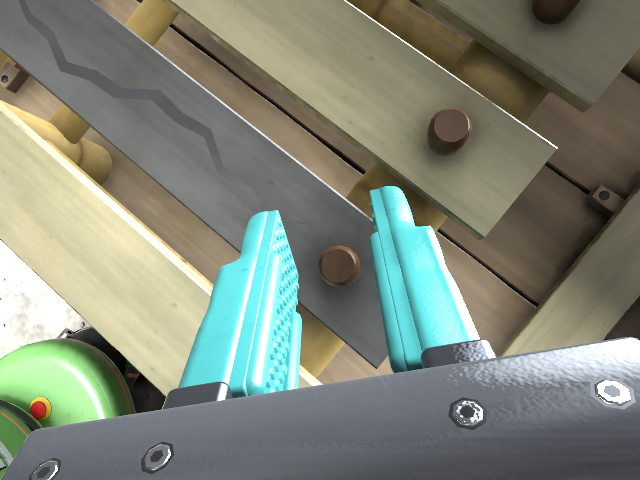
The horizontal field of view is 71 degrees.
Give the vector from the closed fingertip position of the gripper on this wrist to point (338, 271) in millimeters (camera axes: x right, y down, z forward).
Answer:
(3, 13, 6)

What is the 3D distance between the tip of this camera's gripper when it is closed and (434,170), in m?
0.051

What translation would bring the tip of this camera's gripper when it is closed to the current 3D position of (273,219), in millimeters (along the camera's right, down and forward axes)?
(-19, -5, -11)

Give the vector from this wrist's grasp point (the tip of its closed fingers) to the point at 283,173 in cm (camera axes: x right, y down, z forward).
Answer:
(-1.9, -2.5, 2.7)

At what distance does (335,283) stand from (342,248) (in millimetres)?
13

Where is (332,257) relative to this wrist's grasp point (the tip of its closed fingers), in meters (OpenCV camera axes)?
(0.000, 0.008, 0.006)

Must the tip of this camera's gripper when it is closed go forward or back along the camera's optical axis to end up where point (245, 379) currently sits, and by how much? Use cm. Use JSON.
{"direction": "back", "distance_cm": 6.7}

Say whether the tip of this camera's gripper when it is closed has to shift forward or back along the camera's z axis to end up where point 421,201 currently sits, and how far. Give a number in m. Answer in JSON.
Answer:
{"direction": "forward", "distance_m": 0.029}

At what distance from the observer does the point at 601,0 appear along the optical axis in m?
0.169

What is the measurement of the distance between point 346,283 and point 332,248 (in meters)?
0.014

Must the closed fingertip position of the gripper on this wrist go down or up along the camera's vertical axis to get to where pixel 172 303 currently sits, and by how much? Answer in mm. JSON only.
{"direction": "down", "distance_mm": 28}

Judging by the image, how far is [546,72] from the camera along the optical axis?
0.169 meters

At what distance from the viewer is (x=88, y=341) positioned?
3.288ft

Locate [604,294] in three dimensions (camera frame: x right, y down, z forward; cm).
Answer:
(19.6, 3.7, 30.6)

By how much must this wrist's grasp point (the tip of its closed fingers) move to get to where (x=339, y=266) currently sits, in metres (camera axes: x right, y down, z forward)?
(0.003, 0.011, 0.006)

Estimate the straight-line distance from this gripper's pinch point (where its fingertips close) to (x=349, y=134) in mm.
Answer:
48

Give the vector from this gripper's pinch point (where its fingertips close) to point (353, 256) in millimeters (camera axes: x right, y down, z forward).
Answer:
(8, 8, 6)

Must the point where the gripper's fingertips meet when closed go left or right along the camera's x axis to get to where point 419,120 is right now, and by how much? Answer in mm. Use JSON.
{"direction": "right", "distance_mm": 35}

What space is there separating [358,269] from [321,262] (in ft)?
0.045

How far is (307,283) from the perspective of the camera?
17.5 centimetres
